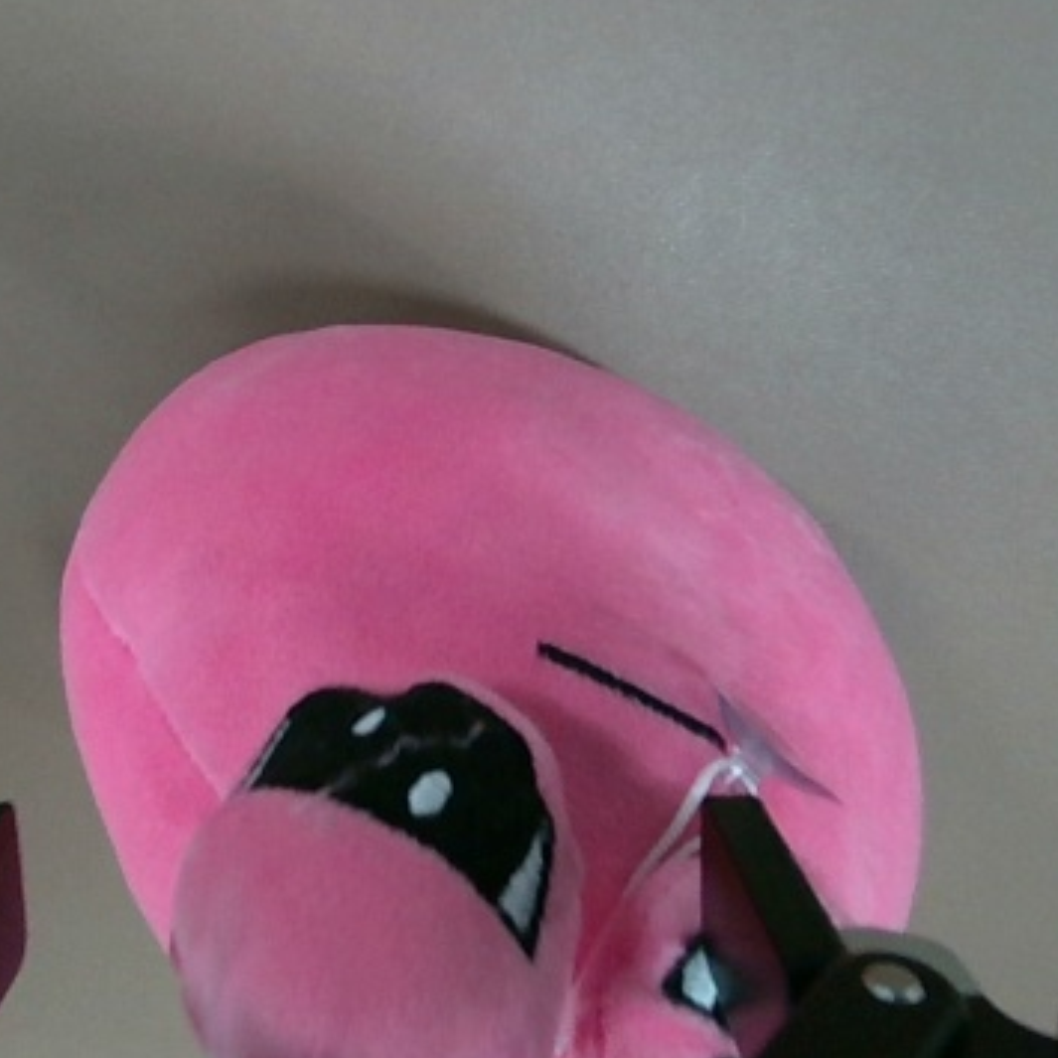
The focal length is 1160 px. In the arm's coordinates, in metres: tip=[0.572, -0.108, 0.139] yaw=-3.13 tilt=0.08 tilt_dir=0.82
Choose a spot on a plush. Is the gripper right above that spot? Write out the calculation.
Plush: pixel (436, 612)
Going straight down, the gripper lands at: (363, 820)
Error right in the picture ≈ 0.009 m
Error up in the picture ≈ 0.019 m
Picture right, in the arm's axes = (cos(yaw), sin(yaw)) = (cos(-3.13), sin(-3.13)) = (-1.000, -0.012)
Picture up, in the arm's axes = (-sin(yaw), cos(yaw)) = (0.012, -1.000)
Move = error right * picture right + error up * picture up = 0.009 * (-1.000, -0.012) + 0.019 * (0.012, -1.000) = (-0.009, -0.019) m
Goal = tip + move = (0.572, -0.108) + (-0.009, -0.019) = (0.563, -0.127) m
Distance to move = sqrt((-0.009)^2 + (-0.019)^2) = 0.021 m
Lined up (within 0.02 m)? 0.021 >= 0.02, so no
